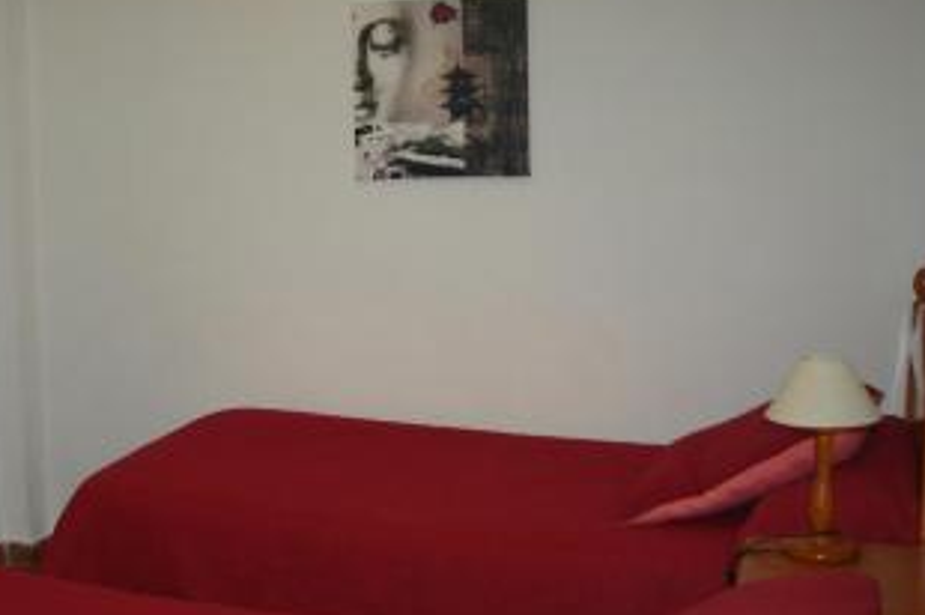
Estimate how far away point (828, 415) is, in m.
2.55
